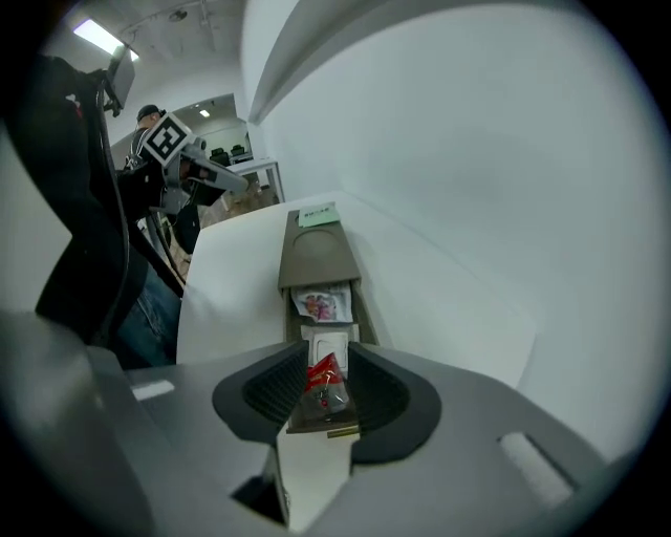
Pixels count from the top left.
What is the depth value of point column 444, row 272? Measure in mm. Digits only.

299

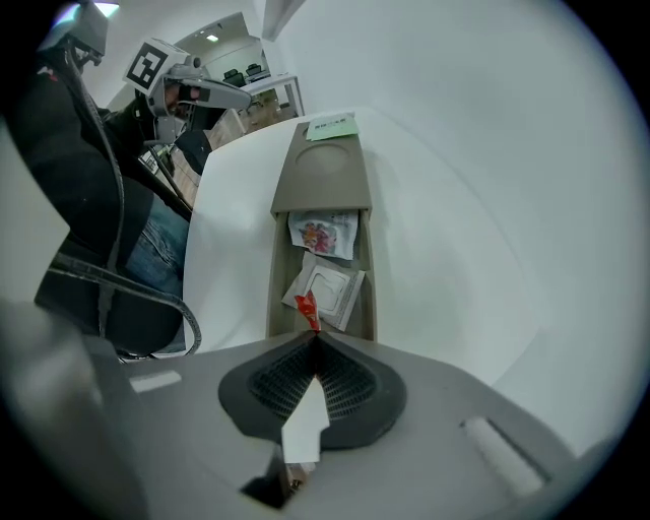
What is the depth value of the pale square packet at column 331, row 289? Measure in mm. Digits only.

183

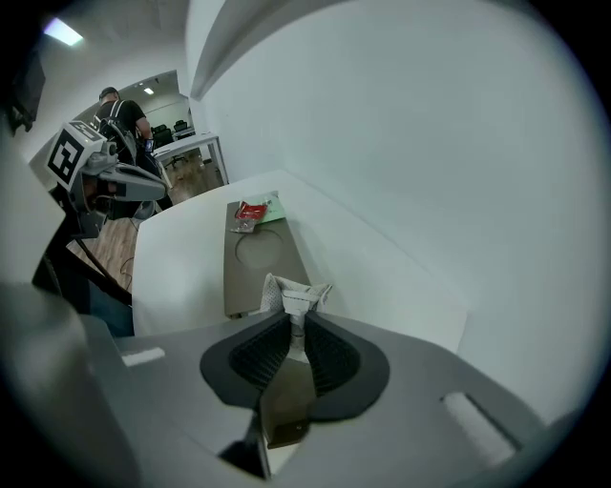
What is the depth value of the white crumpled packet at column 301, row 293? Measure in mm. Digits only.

110

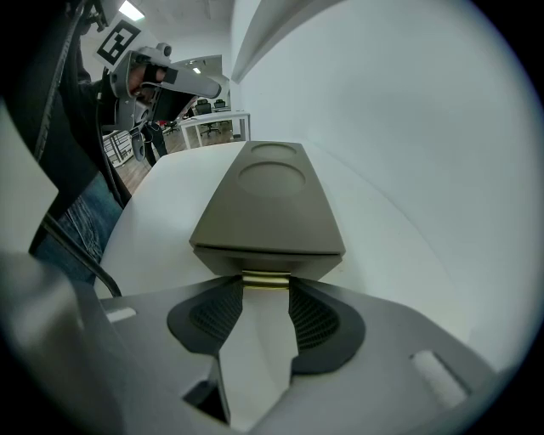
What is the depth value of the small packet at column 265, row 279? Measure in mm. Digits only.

108

